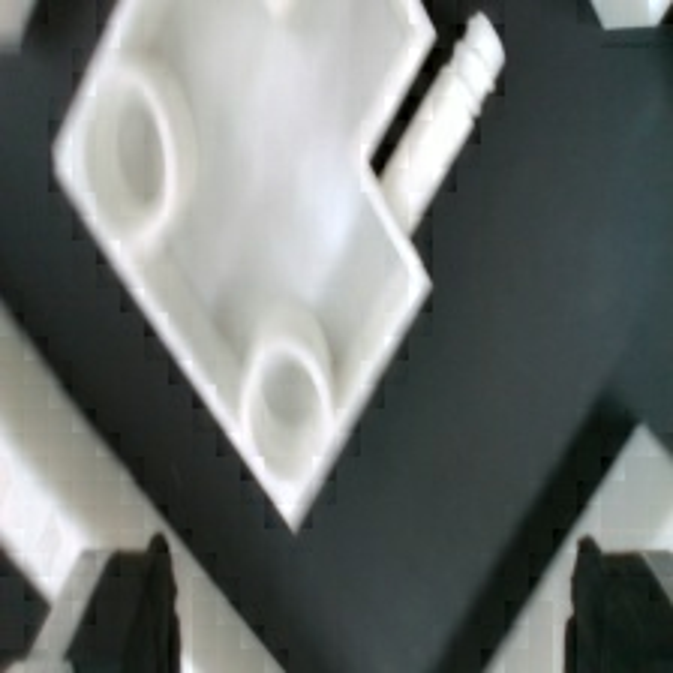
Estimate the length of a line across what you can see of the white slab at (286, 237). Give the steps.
Physical size ≈ 12.5 cm
Endpoints: (56, 162), (427, 284)
Size in the image = sqrt((427 - 56)^2 + (284 - 162)^2) = 391 px
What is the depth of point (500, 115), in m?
0.18
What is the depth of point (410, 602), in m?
0.21
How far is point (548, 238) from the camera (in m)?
0.19
